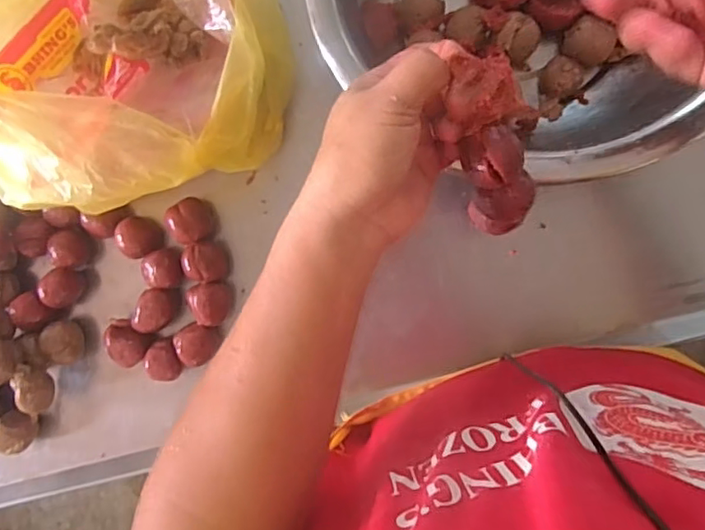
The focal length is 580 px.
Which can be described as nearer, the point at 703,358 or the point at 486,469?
the point at 486,469

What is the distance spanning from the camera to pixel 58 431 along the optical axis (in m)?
0.50

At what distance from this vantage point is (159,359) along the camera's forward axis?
17.97 inches

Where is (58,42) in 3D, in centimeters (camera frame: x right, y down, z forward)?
(-20.6, -15.6, 36.9)

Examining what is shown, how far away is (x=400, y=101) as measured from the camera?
0.920 ft

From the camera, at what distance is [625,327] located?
47.3 centimetres

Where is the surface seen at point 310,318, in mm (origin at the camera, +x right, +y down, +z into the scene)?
(-23, 26, 303)

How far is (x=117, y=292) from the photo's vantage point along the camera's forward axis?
0.49 meters

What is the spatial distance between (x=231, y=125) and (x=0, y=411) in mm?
321

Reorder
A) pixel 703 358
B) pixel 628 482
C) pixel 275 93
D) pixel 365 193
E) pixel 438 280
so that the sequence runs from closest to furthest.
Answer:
pixel 628 482
pixel 365 193
pixel 275 93
pixel 438 280
pixel 703 358

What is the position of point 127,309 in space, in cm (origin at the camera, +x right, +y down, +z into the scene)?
(-19.8, 3.7, 48.8)

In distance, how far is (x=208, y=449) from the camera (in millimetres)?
300

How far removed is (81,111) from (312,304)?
212 millimetres

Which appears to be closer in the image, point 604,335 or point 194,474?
point 194,474

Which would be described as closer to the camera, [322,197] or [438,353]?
[322,197]

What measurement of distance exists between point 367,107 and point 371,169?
1.24 inches

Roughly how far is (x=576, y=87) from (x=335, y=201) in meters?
0.26

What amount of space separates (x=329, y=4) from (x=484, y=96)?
140mm

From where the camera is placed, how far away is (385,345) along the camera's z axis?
49.2 centimetres

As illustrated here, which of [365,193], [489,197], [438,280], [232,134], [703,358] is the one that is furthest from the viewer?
[703,358]

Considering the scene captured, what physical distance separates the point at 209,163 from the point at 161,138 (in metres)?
0.04

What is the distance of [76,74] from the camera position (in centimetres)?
37.9

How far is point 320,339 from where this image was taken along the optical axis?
309 millimetres
